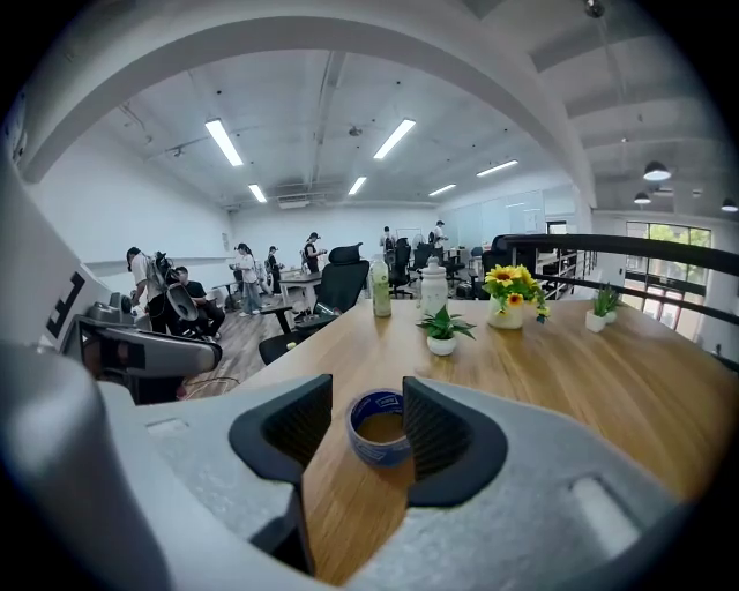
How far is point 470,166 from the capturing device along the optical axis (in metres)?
3.898

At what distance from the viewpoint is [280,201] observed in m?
4.725

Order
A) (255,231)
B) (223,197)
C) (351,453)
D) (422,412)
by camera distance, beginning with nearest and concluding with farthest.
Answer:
1. (422,412)
2. (351,453)
3. (223,197)
4. (255,231)

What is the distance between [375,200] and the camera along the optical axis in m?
5.349

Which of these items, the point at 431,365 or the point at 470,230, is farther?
the point at 470,230

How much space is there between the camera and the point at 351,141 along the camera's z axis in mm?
3005

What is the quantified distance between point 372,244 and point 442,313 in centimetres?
544.3

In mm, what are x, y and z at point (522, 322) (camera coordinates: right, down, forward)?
(421, 78, 377)

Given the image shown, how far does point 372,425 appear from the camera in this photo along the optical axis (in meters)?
0.209

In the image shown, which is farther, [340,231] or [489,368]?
[340,231]

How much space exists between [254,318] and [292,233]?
9.880 ft

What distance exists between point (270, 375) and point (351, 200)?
233.06 inches

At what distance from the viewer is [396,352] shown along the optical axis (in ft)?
1.258

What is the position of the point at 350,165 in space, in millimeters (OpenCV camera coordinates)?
(-425, -3352, 3955)

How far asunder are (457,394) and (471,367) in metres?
0.287

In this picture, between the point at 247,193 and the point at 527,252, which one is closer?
the point at 527,252

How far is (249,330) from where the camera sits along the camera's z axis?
2.607 meters

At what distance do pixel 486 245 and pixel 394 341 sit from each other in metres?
5.358

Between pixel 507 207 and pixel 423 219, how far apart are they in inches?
107.08

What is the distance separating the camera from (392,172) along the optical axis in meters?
4.439

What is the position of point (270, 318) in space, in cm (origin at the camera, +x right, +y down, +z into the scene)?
(-186.6, 47.4, 313.2)

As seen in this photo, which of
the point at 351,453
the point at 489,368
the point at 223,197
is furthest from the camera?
the point at 223,197

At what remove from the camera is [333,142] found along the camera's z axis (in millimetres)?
2966
